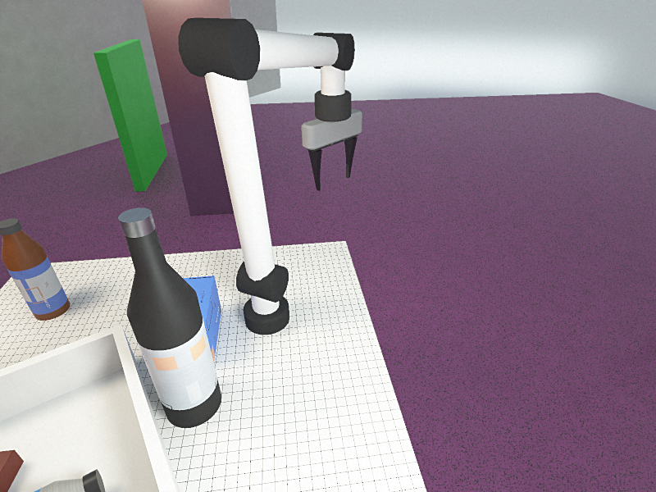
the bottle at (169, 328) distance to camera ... 0.417 m.
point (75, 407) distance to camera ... 0.534 m.
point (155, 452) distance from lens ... 0.411 m.
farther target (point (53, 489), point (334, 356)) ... Point (334, 356).
